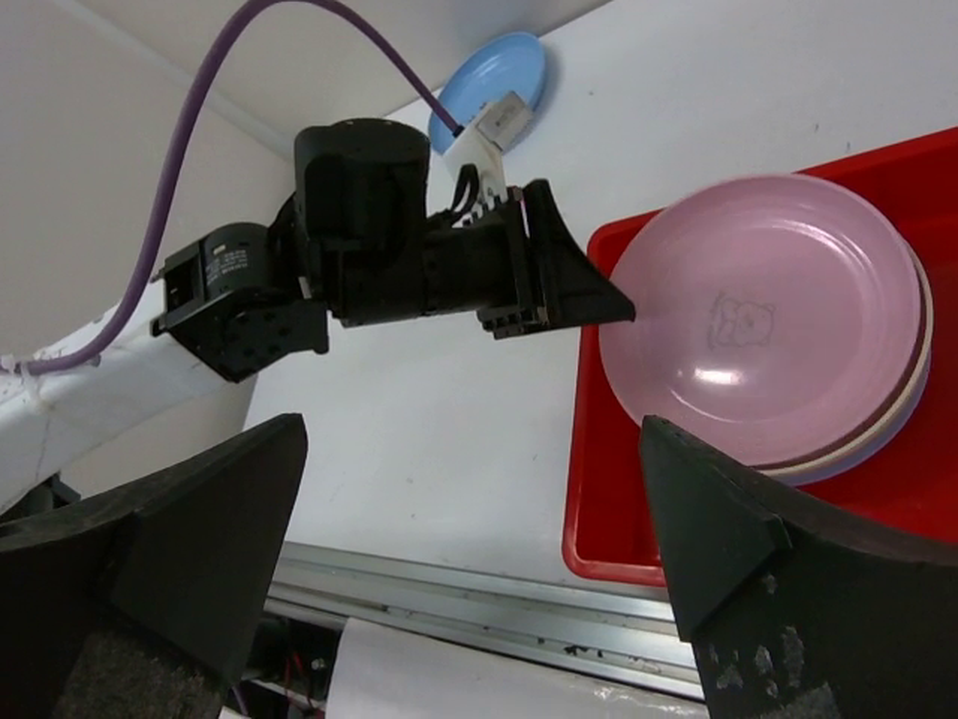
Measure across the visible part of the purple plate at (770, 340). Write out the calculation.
Real size: about 19.9 cm
Opposite edges: (621, 259), (908, 368)
Size in the image = sqrt((908 - 621)^2 + (368 - 259)^2) = 307 px
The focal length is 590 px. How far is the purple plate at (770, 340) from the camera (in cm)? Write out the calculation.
Depth = focal length * real size / size in the image = 590 * 19.9 / 307 = 38.2 cm
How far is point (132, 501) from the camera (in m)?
0.088
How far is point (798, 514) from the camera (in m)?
0.084
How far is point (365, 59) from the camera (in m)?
0.883
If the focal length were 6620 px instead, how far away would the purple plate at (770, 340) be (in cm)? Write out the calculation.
Depth = focal length * real size / size in the image = 6620 * 19.9 / 307 = 429.1 cm
